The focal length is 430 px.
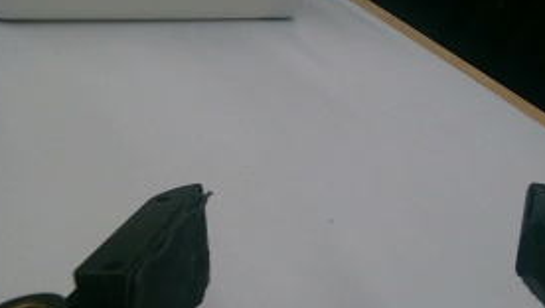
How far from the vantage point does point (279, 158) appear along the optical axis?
259 millimetres

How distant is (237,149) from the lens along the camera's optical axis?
25.9 cm

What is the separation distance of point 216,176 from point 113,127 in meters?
0.065

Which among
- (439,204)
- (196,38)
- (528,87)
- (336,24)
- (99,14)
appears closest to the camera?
(439,204)

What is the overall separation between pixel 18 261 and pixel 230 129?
0.133m

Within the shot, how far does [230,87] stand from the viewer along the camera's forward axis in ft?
1.021

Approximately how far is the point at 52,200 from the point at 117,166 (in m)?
0.035

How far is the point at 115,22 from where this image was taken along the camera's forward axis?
1.138 ft

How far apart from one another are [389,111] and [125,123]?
19.8cm

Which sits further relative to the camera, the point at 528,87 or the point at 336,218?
the point at 528,87

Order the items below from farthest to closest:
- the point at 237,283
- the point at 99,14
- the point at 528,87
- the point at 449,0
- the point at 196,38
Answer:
the point at 528,87, the point at 449,0, the point at 196,38, the point at 99,14, the point at 237,283

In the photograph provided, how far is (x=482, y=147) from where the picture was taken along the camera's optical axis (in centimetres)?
33.2

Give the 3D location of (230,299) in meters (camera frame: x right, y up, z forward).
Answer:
(-0.017, -0.060, 0.178)

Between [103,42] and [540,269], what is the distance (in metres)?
0.310

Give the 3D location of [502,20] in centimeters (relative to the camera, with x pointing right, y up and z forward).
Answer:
(84.5, 49.2, 151.5)

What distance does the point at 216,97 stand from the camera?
297 millimetres

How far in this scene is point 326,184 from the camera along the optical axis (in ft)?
0.821

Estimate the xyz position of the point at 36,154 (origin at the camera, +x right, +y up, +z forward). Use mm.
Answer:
(-112, -1, 221)

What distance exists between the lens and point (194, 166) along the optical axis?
0.782 ft

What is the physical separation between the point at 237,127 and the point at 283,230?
8.6 cm

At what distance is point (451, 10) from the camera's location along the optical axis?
1488 millimetres

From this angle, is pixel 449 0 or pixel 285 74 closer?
pixel 285 74
